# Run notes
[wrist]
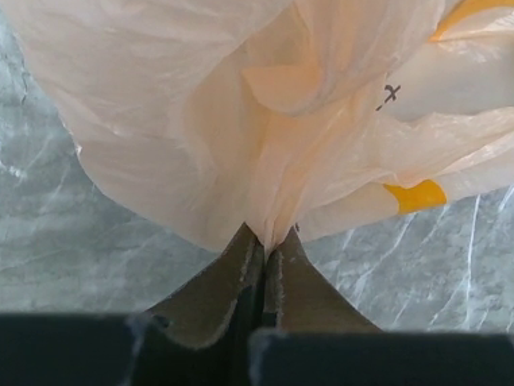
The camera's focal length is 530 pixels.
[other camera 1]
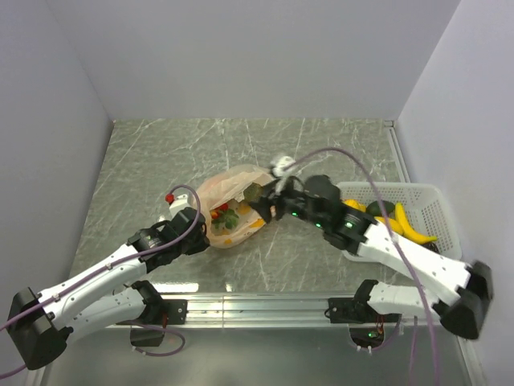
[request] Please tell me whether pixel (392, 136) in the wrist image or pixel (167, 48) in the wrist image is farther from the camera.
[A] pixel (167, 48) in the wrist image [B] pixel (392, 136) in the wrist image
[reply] B
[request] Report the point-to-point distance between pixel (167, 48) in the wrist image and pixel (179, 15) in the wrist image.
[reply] 0.9 centimeters
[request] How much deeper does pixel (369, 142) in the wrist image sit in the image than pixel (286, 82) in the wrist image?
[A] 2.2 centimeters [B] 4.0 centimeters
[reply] B
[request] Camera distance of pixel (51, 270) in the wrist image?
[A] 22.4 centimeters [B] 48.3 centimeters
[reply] A
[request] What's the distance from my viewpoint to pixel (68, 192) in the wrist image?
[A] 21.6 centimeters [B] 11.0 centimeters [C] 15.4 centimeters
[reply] A
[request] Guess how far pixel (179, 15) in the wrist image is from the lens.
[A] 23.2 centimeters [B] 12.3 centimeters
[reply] B
